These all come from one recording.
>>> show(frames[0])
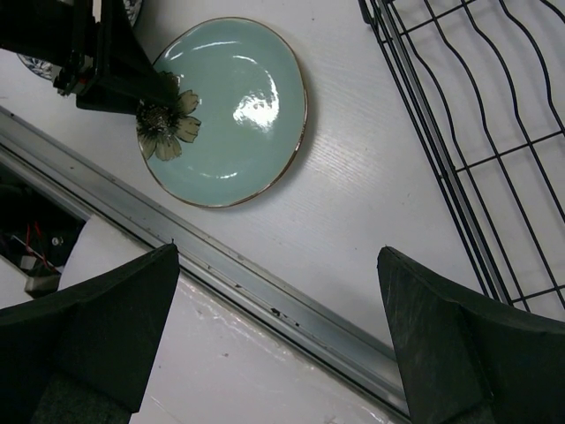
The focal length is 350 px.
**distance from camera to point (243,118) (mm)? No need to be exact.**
367

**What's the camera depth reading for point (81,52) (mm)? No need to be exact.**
298

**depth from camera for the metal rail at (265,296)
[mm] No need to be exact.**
370

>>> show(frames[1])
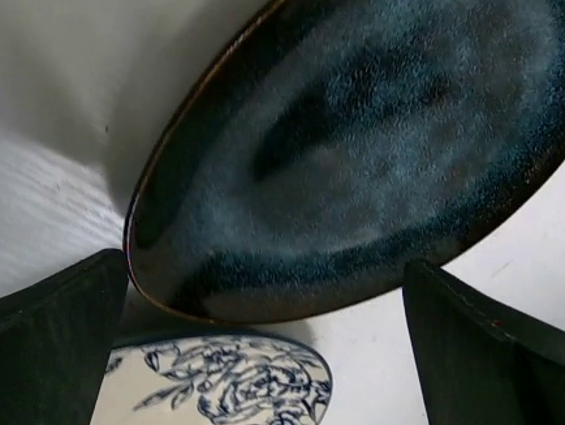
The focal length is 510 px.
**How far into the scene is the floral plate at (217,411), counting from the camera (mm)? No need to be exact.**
272

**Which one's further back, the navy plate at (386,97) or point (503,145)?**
point (503,145)

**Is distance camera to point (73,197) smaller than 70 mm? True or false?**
False.

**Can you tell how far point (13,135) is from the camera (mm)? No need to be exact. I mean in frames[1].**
138

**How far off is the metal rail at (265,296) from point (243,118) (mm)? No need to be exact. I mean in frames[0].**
190

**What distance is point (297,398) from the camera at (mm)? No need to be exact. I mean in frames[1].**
288

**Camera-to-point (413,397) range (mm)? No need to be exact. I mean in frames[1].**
416

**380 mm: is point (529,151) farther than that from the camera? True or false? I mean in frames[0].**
False.

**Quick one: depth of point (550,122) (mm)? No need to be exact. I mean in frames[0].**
292

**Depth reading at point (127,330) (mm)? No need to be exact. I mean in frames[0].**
104

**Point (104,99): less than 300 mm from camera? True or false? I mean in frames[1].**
True.

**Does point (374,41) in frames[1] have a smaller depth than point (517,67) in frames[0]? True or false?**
True.

